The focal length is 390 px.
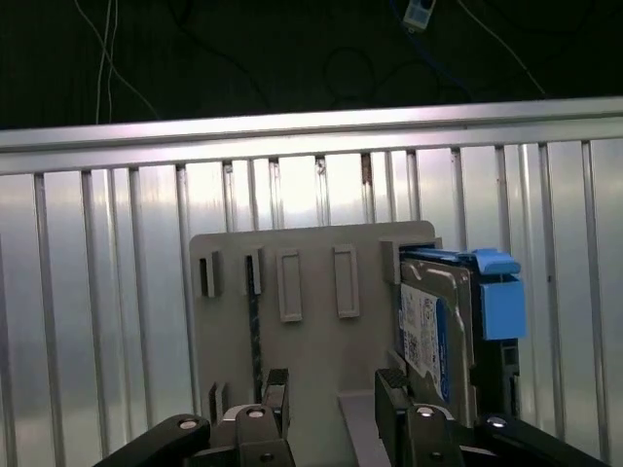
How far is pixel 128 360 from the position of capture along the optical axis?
328 millimetres

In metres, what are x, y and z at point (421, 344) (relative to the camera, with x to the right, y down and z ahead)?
(0.074, 0.071, 0.255)

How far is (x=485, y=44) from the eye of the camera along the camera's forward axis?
1.181 meters

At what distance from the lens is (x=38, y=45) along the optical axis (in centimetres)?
115.0

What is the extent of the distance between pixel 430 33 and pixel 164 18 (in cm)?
80.9

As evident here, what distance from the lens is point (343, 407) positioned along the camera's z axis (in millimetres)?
307

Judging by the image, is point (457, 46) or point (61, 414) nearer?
point (61, 414)

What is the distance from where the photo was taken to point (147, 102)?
115.9 cm

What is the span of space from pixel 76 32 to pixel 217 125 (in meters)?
1.158

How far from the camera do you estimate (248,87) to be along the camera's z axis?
3.807 feet

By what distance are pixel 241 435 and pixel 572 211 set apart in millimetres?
354

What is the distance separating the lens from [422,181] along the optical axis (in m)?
0.337

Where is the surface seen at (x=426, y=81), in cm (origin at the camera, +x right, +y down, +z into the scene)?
(36.0, -47.9, 117.6)

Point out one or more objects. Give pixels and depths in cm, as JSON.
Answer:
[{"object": "disk", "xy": [438, 321], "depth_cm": 22.1}, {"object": "fixture", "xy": [311, 292], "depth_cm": 32.4}]

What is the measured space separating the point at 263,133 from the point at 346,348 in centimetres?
19.7

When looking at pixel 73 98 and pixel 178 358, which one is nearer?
pixel 178 358

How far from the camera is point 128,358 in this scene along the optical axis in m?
0.328

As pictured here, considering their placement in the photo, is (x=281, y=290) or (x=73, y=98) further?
(x=73, y=98)
